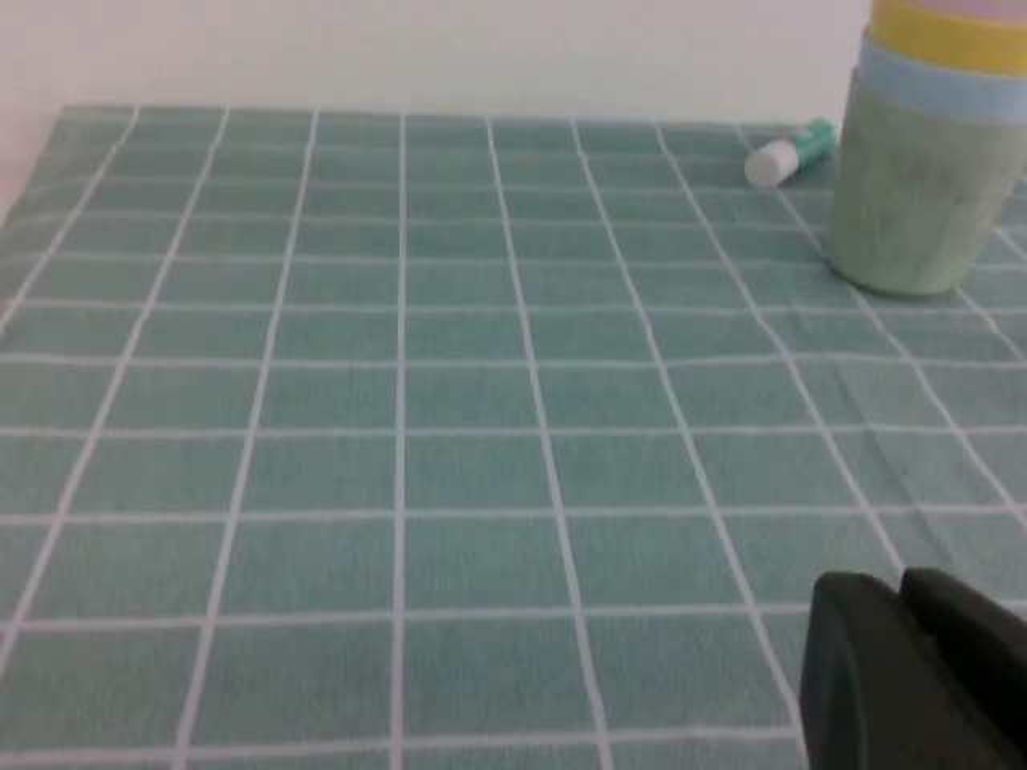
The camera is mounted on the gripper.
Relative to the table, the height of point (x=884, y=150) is 0.06m.
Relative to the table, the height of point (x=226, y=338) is 0.00m.
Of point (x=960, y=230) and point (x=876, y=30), point (x=960, y=230) is lower.
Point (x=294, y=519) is 0.00m above the table.
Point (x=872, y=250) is 0.02m above the table.
